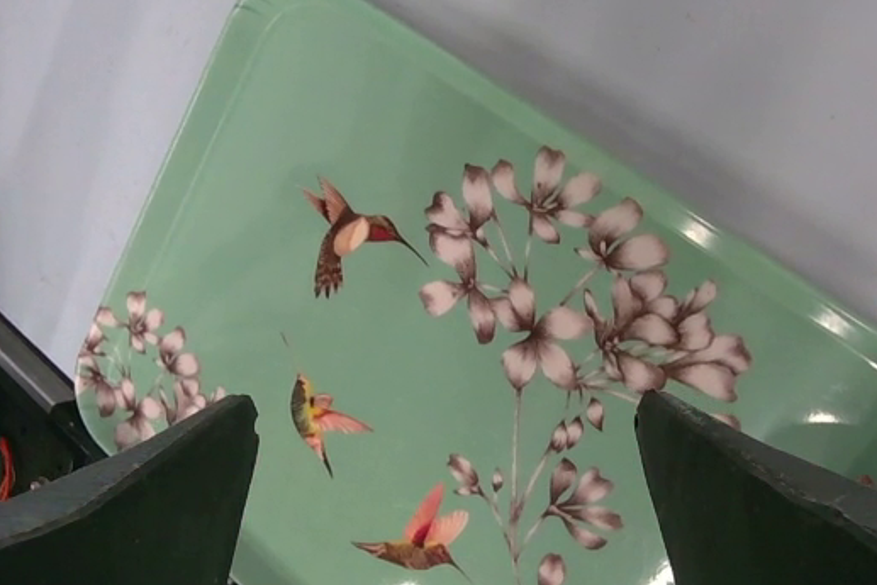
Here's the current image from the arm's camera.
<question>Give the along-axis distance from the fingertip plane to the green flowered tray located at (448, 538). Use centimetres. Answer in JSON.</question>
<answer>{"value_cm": 5.2}</answer>
